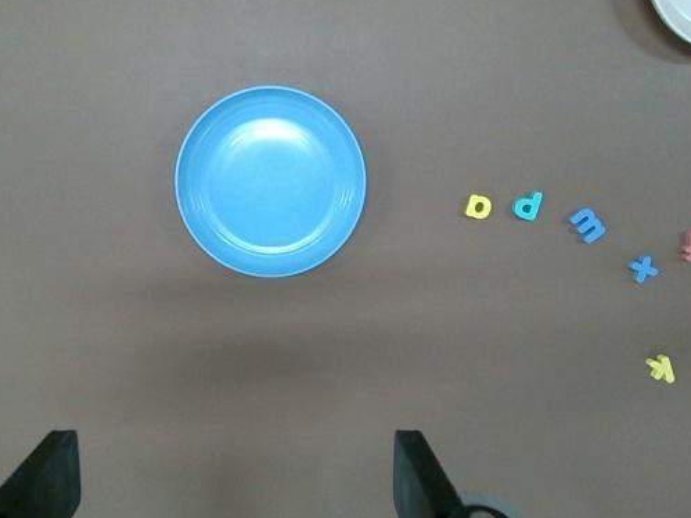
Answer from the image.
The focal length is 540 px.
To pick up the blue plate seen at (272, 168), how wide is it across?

Close to 19.6 cm.

